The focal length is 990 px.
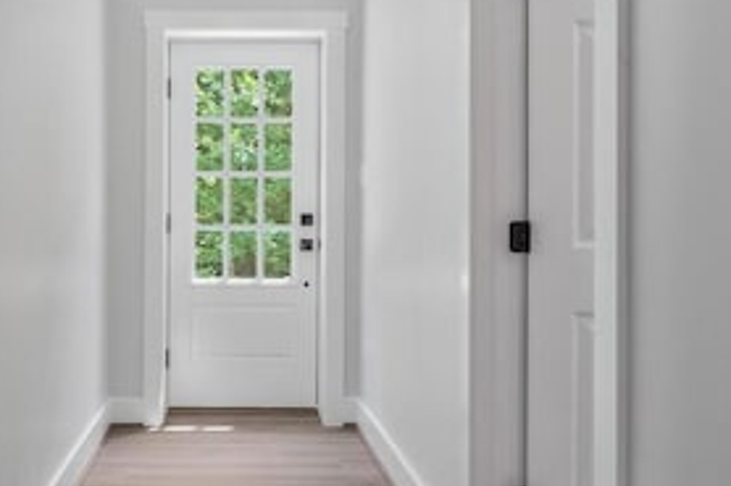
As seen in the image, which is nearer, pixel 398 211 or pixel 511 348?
pixel 511 348

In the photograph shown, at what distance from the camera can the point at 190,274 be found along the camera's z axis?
5356 millimetres

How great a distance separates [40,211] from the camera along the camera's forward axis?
126 inches

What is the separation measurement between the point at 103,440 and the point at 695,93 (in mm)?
3720

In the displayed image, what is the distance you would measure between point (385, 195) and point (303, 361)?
146 cm

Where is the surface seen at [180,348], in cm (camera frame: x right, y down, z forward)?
(-103, 58, 539)

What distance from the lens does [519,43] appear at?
282cm

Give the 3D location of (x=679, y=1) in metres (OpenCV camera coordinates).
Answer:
(0.47, -0.37, 1.61)

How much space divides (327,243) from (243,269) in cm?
54

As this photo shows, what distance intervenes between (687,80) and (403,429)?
257cm

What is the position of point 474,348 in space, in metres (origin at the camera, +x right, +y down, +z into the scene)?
(0.29, 0.29, 2.82)

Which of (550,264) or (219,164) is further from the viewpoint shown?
(219,164)

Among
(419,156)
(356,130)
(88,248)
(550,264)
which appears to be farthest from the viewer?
(356,130)

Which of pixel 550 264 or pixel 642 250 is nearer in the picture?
pixel 642 250

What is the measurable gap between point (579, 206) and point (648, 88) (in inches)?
43.1

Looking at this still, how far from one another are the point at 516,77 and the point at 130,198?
274cm

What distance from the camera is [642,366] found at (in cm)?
176

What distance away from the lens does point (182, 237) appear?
534 cm

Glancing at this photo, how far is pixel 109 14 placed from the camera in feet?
16.3

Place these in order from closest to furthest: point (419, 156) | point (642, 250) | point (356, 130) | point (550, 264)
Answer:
point (642, 250)
point (550, 264)
point (419, 156)
point (356, 130)

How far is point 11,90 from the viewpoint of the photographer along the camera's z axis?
273 cm

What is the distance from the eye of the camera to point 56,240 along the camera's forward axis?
3501 millimetres

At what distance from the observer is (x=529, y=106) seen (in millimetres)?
2819
